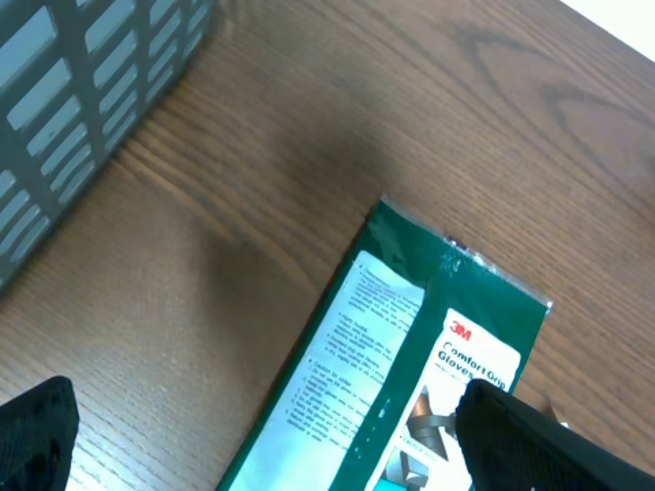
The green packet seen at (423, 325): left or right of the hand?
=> right
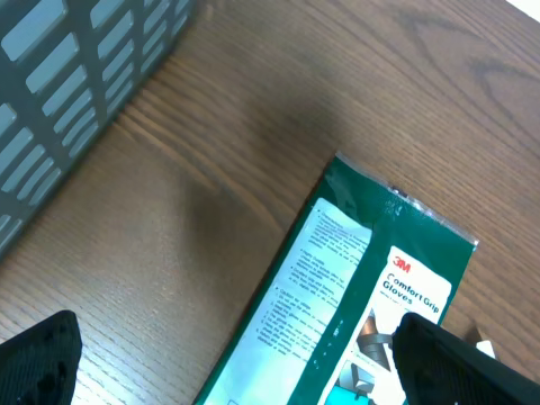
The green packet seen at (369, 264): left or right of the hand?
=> right
